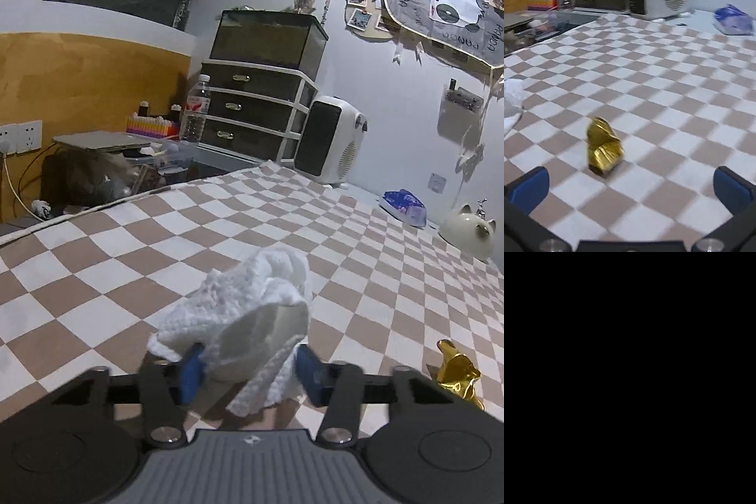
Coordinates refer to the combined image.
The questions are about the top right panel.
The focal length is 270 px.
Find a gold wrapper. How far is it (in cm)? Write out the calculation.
Location: (604, 144)
Opposite edges: (586, 147), (622, 145)
Apparent size = sqrt((622 - 586)^2 + (147 - 145)^2) = 36 px
Real size ≈ 4.1 cm
Depth = focal length * real size / apparent size = 270 * 4.1 / 36 = 30.8 cm
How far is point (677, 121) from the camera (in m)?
0.357
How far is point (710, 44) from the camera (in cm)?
61.0
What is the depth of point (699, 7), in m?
0.975
